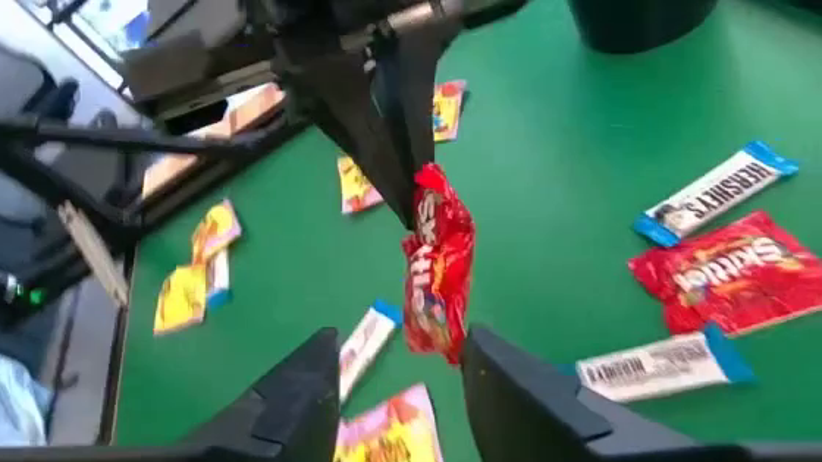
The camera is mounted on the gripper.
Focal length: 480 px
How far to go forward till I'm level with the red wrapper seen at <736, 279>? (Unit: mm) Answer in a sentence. For the fingertips to be even with the red wrapper seen at <736, 279>, the arm must advance 162 mm.
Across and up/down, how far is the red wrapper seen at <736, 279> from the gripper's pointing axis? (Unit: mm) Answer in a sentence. In the gripper's frame, pointing the fingers straight at the red wrapper seen at <736, 279> calls for a shift of 210 mm right and 50 mm down.
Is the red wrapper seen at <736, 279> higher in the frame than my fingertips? Yes.
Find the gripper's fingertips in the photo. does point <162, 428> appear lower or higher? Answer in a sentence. Point <162, 428> is lower in the photo.
